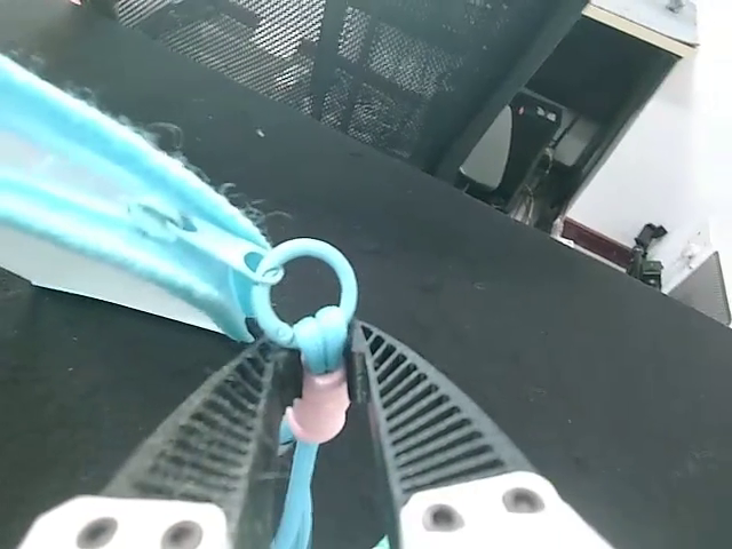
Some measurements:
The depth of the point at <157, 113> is 39.1 cm.
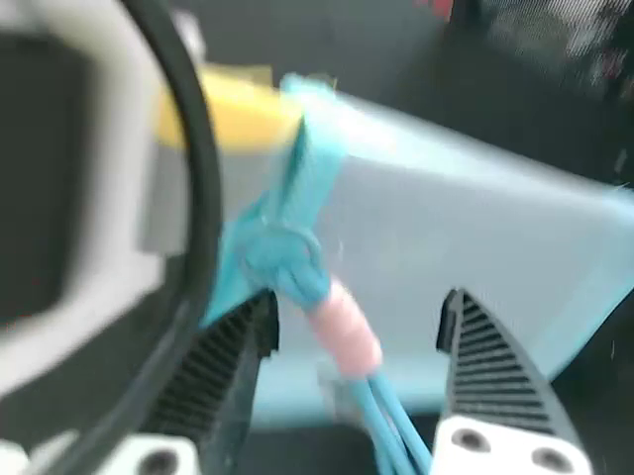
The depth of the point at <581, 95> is 40.2 cm.
